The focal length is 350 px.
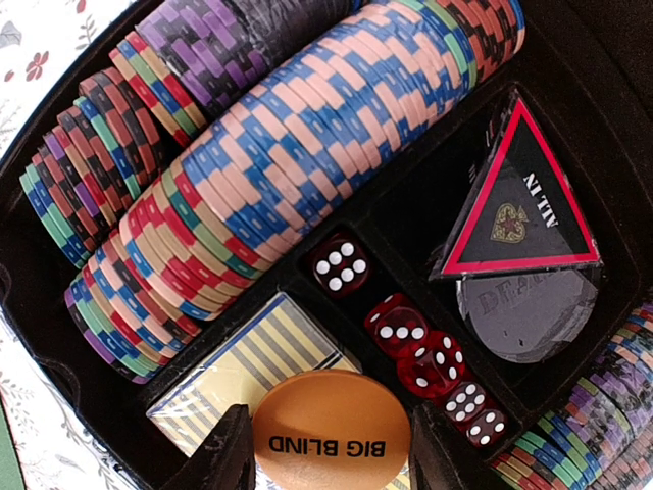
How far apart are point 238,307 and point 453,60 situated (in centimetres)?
8.8

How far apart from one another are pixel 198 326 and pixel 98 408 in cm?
4.9

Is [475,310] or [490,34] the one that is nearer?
[490,34]

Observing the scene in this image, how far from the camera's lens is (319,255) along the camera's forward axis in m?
0.10

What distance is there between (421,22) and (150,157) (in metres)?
0.08

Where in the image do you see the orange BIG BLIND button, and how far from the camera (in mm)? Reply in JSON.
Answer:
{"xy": [332, 427], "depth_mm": 90}

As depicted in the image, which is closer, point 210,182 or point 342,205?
point 210,182

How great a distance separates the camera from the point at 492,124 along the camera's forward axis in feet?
0.32

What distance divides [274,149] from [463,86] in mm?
53

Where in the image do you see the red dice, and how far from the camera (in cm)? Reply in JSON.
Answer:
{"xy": [408, 348], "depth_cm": 9.9}

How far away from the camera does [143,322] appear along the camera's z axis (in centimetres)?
7.8

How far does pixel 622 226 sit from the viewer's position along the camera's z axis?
0.10 m

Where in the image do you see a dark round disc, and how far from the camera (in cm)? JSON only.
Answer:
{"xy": [525, 311], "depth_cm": 10.6}

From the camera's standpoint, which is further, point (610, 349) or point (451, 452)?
point (610, 349)

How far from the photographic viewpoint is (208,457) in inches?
2.55

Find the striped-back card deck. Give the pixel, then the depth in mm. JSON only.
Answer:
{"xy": [250, 371], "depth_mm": 94}

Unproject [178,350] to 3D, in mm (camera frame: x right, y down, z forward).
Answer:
(-43, 31, 91)

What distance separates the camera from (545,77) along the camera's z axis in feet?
0.28

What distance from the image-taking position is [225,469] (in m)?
0.07

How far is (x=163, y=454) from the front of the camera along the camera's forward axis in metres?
0.09

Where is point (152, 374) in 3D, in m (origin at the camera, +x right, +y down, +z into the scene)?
(-0.053, 0.040, 0.091)
